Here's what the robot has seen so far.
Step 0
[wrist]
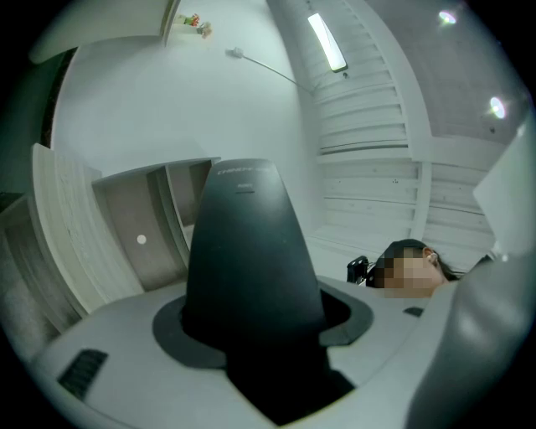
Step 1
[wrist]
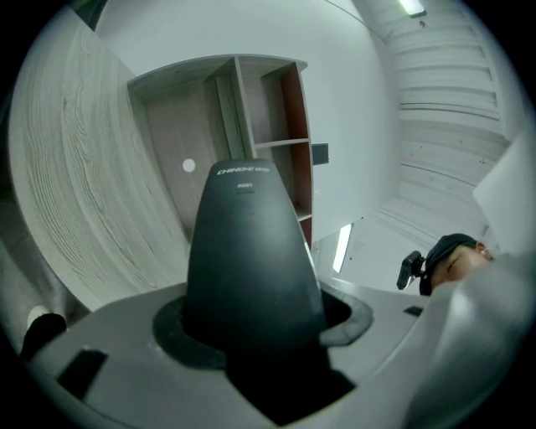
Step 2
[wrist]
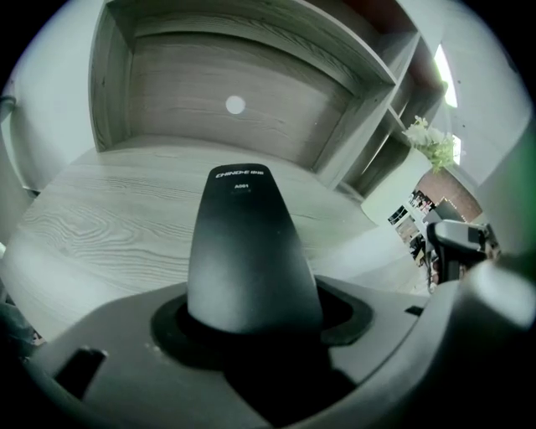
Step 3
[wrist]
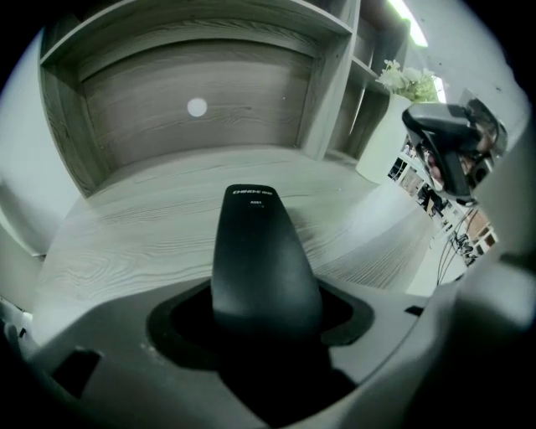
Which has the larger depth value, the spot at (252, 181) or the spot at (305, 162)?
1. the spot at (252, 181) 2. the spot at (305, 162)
2.
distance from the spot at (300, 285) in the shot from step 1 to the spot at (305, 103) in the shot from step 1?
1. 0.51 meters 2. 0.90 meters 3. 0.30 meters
1.
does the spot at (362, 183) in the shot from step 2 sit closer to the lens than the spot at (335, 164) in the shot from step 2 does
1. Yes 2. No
2.
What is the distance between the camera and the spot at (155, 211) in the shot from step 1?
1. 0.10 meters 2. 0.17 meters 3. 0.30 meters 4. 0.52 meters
3.
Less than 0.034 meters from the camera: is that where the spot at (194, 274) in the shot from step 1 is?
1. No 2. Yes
1.
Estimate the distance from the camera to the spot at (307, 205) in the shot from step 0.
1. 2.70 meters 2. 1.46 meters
2.
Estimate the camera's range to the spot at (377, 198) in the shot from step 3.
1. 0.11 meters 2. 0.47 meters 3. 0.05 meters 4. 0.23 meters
4.
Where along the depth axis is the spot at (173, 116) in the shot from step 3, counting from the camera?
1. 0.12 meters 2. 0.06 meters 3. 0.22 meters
3.
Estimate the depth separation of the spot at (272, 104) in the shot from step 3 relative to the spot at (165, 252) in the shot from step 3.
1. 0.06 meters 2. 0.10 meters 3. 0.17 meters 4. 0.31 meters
3.
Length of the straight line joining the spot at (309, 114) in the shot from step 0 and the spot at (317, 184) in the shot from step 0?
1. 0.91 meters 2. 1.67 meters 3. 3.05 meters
1.
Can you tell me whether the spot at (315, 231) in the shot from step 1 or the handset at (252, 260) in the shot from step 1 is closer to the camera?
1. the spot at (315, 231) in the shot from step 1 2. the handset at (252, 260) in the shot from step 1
2.
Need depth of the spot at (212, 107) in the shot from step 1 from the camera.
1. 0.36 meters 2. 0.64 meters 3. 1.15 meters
1.
